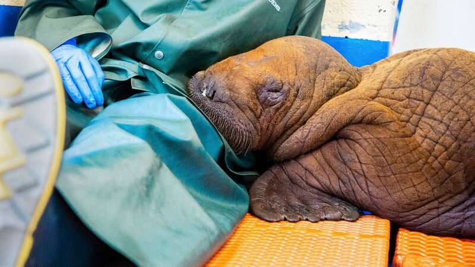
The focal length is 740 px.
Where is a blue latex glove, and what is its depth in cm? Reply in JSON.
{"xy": [79, 74], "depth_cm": 143.9}
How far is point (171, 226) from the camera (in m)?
1.253
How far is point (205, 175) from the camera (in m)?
1.394
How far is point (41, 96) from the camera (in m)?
1.076
